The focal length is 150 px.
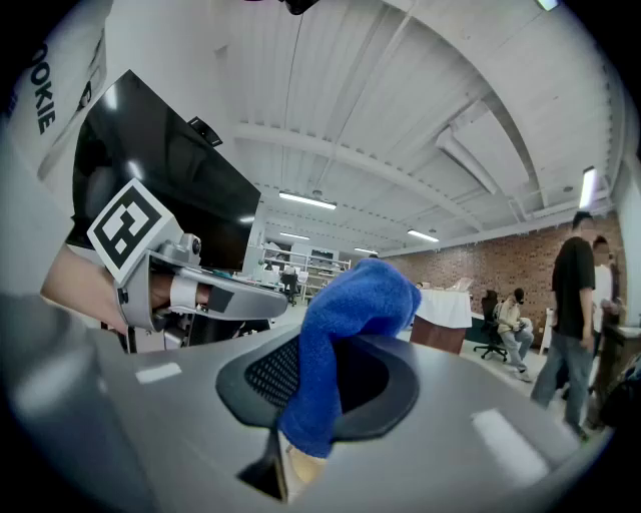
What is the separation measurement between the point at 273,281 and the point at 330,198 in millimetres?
2312

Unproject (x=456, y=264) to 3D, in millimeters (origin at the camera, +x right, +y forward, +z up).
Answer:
(3933, 3573, -332)

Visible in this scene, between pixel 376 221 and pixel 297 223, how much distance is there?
2.550 meters

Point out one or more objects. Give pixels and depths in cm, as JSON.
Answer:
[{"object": "blue cloth", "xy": [323, 337], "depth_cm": 7.6}]

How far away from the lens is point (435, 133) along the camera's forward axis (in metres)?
1.334

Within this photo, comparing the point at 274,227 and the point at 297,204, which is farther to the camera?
the point at 274,227

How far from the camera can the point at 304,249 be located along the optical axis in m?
5.367

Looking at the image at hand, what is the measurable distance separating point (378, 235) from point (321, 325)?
570.0 centimetres

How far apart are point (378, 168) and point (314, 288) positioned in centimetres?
402.0

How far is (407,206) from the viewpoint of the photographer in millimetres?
3230

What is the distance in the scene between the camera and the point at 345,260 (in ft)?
18.130

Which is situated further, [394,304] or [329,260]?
[329,260]

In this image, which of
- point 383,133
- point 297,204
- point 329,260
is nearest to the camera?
point 383,133

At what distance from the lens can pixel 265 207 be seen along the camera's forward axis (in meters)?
4.518

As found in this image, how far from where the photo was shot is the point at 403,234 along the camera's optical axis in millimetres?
4843

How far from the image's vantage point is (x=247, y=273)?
323.6 cm

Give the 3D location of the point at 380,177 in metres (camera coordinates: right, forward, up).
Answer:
(1.065, 2.515, 1.380)

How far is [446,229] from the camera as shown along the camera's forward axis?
368.8cm
